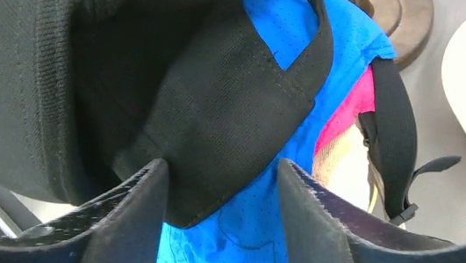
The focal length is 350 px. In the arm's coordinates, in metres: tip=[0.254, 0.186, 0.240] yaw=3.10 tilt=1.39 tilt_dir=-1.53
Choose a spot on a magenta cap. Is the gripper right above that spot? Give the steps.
Magenta cap: pixel (349, 112)
Where the gripper would land: (222, 165)
Offset right in the image ≈ 0.055 m
Offset up in the image ≈ 0.025 m
Image right, in the arm's axes = (cos(yaw), sin(yaw)) = (cos(3.10), sin(3.10)) = (-0.999, 0.042)
Image up, in the arm's axes = (-sin(yaw), cos(yaw)) = (-0.042, -0.999)
Move = offset right × image right + offset up × image up = 0.055 × (-0.999, 0.042) + 0.025 × (-0.042, -0.999) = (-0.056, -0.023) m
New position = tip + move = (0.254, 0.186) + (-0.056, -0.023) = (0.198, 0.163) m
Distance to move = √((-0.056)² + (-0.023)²) = 0.061 m
Lined up (within 0.02 m)? 0.061 ≥ 0.02, so no
